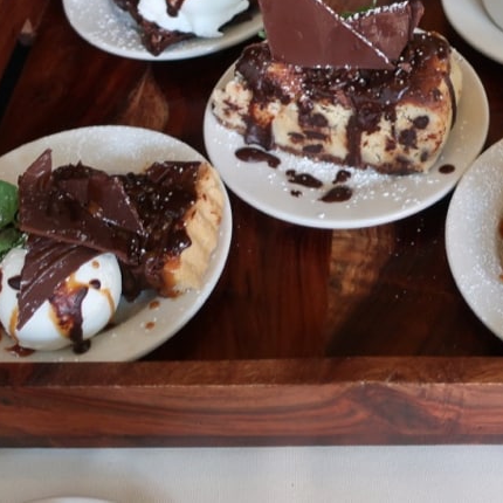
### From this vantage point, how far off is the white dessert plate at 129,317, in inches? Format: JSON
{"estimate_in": 24.4}

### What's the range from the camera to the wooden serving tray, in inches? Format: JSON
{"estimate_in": 25.3}

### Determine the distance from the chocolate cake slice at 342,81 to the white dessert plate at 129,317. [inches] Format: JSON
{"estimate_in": 6.6}

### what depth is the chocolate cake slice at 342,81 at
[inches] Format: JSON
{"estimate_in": 26.5}

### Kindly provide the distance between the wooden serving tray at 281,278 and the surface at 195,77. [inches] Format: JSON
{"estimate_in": 6.7}

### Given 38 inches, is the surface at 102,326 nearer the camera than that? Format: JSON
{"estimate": true}

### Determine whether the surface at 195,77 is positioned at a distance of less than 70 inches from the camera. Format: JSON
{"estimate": true}

